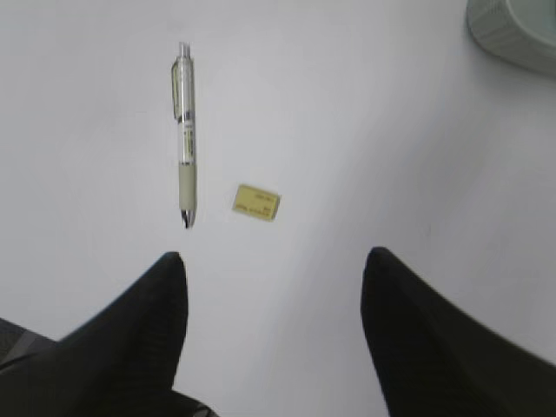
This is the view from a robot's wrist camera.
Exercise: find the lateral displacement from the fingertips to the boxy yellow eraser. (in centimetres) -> 1.0cm left
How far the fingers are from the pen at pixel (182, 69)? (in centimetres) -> about 24.2cm
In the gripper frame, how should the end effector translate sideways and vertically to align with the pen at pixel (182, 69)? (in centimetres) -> 6.5cm left, then 2.5cm up
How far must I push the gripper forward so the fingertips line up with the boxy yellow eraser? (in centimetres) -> about 19.8cm
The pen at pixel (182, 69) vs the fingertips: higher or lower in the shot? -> higher
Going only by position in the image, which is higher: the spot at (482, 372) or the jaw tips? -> the jaw tips
